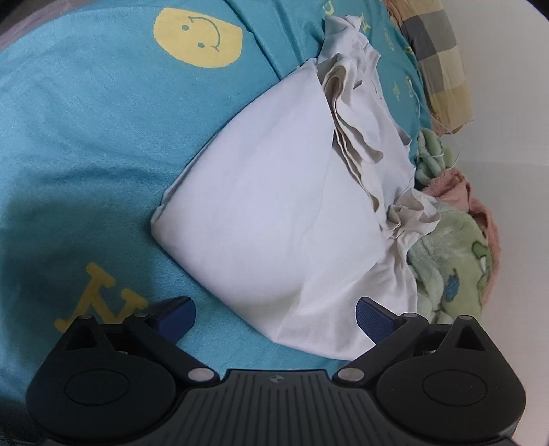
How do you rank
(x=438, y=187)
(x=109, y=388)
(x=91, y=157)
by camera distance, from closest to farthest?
(x=109, y=388) < (x=91, y=157) < (x=438, y=187)

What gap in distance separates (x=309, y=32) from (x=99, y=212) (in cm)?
28.9

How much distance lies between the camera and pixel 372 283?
0.301 metres

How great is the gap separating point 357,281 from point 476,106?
1.307 metres

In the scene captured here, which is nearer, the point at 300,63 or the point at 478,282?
the point at 300,63

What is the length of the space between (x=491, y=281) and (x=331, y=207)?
66.6 cm

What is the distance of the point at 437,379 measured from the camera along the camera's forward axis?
51 mm

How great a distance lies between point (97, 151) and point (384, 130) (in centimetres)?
36.9

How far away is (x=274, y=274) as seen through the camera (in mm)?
173

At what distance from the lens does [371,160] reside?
251 millimetres

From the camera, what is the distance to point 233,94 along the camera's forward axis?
0.165 m

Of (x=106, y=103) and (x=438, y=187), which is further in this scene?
(x=438, y=187)

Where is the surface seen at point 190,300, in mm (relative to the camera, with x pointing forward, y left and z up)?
(134, 48, -33)

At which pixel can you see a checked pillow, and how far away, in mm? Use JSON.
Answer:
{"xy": [436, 58], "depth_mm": 648}

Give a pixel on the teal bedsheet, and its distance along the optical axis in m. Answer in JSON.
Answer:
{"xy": [86, 137], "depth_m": 0.097}

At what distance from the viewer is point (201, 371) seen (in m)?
0.063

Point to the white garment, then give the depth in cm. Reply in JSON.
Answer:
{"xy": [275, 220], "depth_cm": 17.2}

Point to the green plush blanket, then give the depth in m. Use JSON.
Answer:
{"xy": [450, 261], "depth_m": 0.459}

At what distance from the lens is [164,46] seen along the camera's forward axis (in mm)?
121

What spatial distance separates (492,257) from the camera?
21.57 inches

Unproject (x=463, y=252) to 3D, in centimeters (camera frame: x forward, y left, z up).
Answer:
(48.2, -43.4, -3.0)
